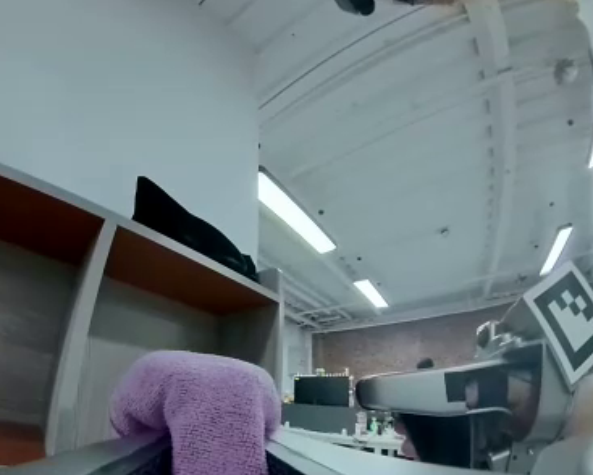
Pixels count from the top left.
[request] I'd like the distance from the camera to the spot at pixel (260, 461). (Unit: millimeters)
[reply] 61 millimeters
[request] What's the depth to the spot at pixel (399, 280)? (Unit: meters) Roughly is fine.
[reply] 4.15 meters
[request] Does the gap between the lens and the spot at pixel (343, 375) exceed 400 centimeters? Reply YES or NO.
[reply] NO
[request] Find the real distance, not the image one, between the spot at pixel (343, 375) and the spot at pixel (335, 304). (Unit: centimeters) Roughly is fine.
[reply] 257 centimeters
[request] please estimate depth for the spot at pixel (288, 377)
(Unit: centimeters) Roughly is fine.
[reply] 426 centimeters
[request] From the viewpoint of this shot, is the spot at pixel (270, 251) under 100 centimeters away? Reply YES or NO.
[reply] NO
